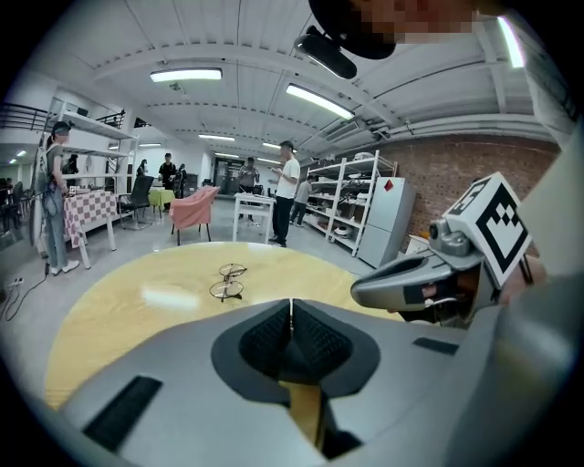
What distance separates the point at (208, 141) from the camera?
about 179.8 inches
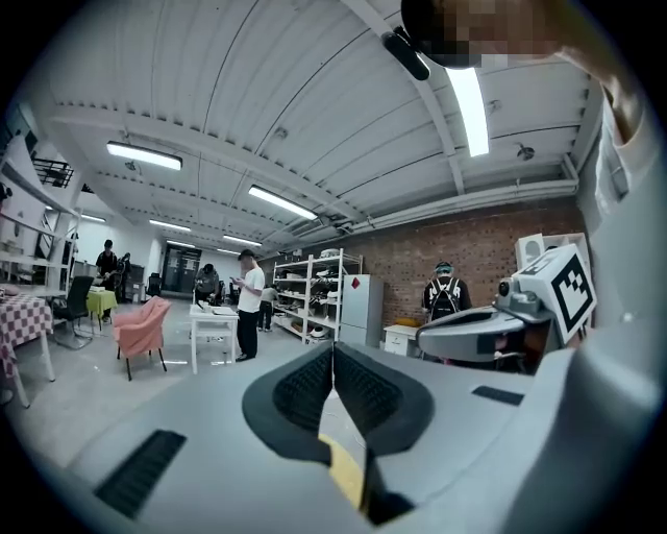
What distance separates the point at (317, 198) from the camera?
about 97.6 inches
